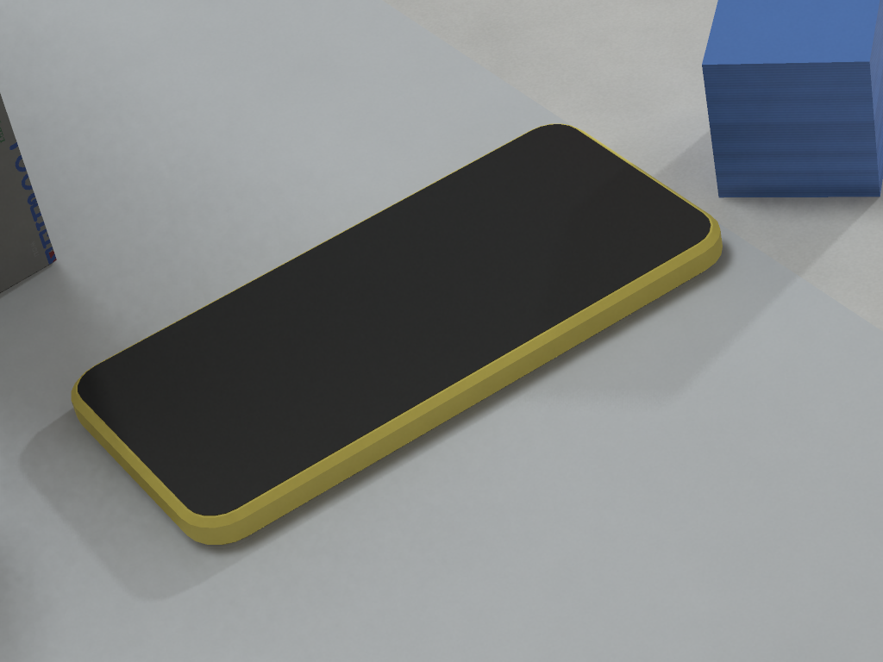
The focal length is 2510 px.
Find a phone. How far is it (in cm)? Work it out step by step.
Location: (390, 329)
Edge pixels: (128, 473), (664, 184)
Apparent span = sqrt((664 - 128)**2 + (473 - 184)**2) = 609 px
Actual span ~ 14.4 cm
Distance = focal length * actual span / apparent span = 2510 * 14.4 / 609 = 59.3 cm
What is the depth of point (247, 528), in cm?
52.9
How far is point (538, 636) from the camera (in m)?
0.495
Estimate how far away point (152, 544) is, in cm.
53.6
